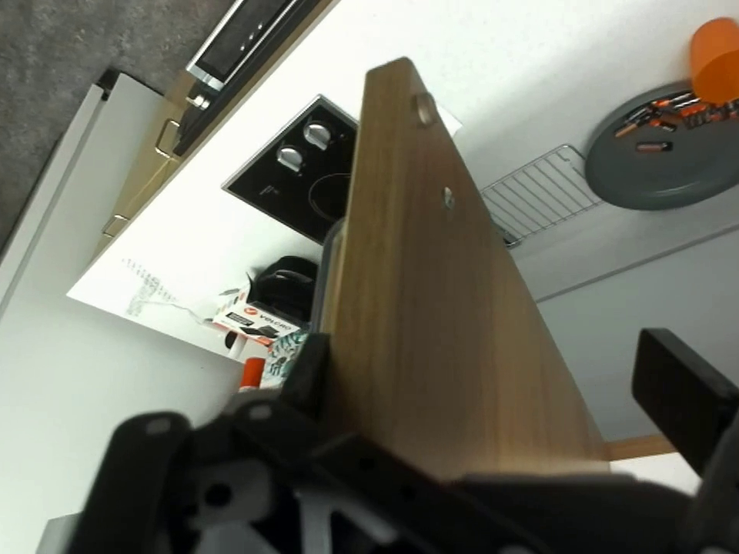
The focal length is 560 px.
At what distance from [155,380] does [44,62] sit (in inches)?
55.48

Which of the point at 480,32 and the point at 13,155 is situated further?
the point at 13,155

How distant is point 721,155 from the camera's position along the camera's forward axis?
2.834ft

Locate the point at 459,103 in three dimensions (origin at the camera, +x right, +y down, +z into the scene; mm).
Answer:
(136, -261, 850)

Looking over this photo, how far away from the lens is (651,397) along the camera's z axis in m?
0.150

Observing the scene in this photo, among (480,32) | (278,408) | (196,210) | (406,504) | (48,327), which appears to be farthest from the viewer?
(48,327)

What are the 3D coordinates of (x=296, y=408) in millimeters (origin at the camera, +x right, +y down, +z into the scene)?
(-15, 27, 117)

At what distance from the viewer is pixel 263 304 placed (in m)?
1.327

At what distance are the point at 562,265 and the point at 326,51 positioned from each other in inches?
23.93

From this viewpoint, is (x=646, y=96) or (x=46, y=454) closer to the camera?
(x=646, y=96)

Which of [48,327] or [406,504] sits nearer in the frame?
[406,504]

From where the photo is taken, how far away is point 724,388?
126 mm

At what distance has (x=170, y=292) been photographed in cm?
146.4

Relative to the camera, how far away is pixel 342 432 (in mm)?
133

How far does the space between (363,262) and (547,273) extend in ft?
3.341

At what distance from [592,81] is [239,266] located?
84.8cm

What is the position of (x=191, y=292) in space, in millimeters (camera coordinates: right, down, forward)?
(-459, 39, 1452)

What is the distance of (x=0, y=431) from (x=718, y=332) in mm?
1502

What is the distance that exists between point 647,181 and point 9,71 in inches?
93.66

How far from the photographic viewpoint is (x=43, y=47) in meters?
2.098

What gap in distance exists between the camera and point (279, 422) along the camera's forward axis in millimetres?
110

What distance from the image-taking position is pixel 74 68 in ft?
7.095

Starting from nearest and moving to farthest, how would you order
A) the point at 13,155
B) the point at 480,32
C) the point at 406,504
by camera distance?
the point at 406,504, the point at 480,32, the point at 13,155
